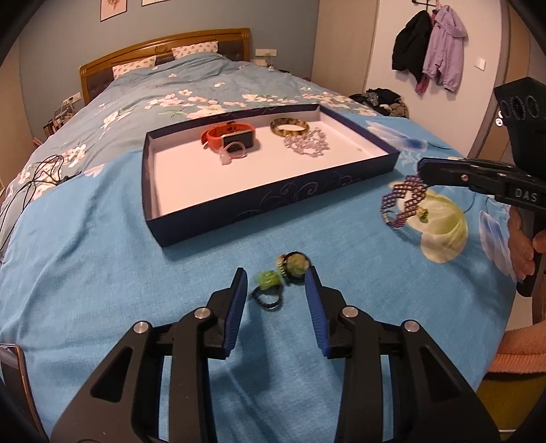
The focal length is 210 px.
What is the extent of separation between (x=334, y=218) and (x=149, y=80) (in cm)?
156.2

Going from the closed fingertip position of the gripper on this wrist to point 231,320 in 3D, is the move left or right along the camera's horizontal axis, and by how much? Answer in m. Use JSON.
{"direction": "left", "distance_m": 0.018}

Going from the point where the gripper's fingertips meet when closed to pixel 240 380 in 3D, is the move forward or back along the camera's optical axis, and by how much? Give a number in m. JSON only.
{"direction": "back", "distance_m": 0.036}

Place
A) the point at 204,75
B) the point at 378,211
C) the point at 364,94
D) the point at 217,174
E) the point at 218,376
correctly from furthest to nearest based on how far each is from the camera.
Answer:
the point at 364,94, the point at 204,75, the point at 217,174, the point at 378,211, the point at 218,376

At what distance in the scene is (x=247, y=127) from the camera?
27.6 centimetres

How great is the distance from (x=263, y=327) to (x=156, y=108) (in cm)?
64.8

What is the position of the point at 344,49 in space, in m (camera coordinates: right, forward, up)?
(0.727, 1.590, 1.799)

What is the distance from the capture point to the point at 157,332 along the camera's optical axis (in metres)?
0.07

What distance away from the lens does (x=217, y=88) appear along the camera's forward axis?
855 mm

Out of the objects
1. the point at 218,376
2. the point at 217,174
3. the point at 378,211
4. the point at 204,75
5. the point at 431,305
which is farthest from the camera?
the point at 204,75

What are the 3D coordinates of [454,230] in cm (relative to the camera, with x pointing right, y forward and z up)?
(21.7, 18.7, -1.3)

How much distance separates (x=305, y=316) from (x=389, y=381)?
0.256ft

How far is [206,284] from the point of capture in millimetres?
137

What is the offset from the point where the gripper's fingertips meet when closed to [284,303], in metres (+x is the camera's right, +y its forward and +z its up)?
(0.006, 0.001, -0.021)

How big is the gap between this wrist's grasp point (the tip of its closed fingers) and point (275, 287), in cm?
1.4

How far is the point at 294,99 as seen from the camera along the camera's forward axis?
2.482 feet

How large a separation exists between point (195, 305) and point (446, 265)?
22.6 cm

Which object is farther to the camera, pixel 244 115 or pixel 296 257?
pixel 244 115

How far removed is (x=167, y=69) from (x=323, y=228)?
191.5 cm

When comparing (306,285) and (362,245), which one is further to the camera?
(362,245)

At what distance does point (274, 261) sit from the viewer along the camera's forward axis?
0.505ft

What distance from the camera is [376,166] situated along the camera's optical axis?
0.23 metres

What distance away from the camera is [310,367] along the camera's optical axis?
10.2cm

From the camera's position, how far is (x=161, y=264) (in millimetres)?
143

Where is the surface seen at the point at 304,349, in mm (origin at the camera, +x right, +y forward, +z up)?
(18, 111, -79)

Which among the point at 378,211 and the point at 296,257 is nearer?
the point at 296,257
